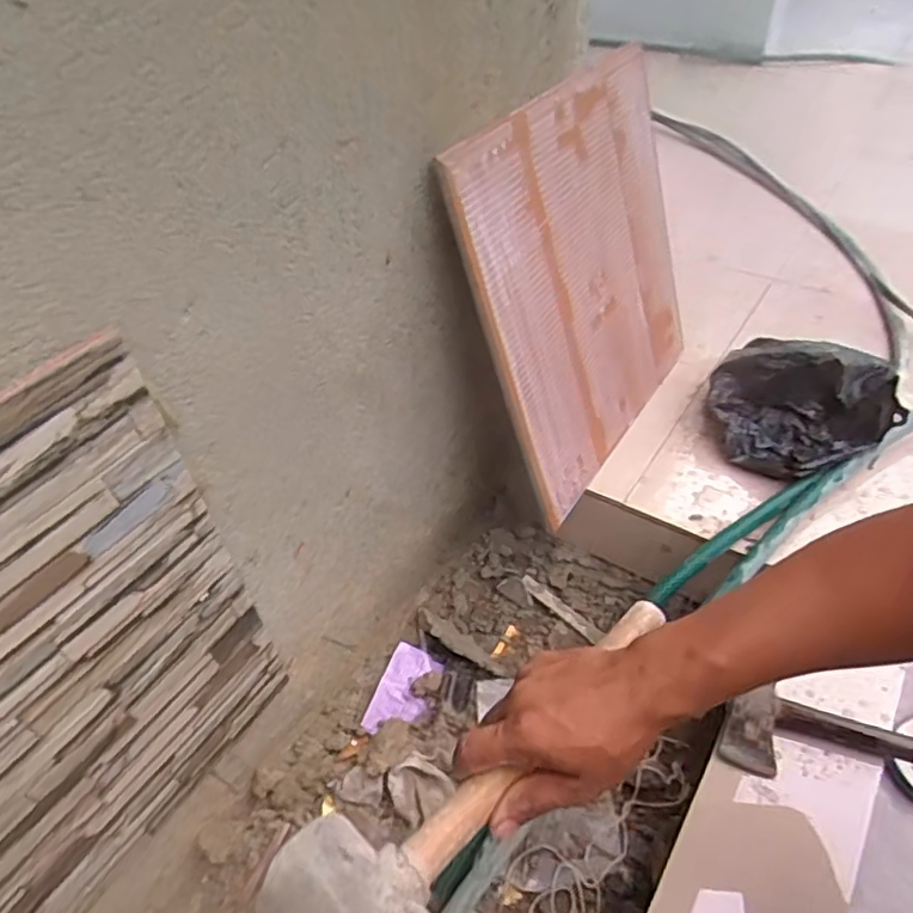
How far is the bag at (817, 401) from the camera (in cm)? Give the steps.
Edges: (703, 410), (906, 410)
Real size ≈ 24.4 cm
Apparent size = 906 - 703 = 203 px
Focal length ≈ 680 px
Distance from the camera = focal length · real size / apparent size = 680 · 24.4 / 203 = 81.7 cm
